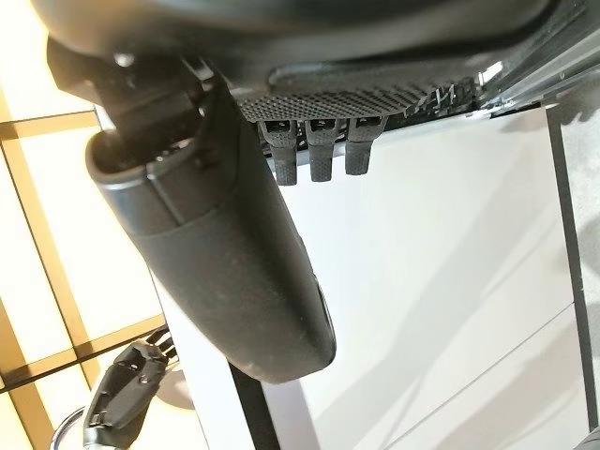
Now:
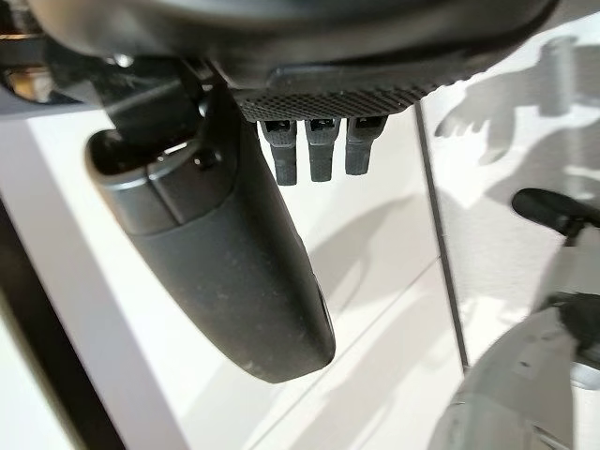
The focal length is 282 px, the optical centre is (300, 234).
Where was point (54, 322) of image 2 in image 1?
hidden
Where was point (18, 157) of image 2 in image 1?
hidden
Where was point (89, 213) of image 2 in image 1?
hidden
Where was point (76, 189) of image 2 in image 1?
hidden
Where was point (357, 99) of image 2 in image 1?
on the gripper
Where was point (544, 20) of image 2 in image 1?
on the gripper
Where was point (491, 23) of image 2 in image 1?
on the gripper
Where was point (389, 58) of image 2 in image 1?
on the gripper
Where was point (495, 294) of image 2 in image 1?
out of view
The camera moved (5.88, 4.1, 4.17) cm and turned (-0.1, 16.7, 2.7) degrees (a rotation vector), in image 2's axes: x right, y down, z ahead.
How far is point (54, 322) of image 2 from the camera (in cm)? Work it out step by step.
Same point in image 1: hidden, so can't triangulate
Depth by eye ≈ 23.5 cm
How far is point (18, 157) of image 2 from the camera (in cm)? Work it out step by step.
Same point in image 1: hidden, so can't triangulate
Depth by eye ≈ 23.4 cm
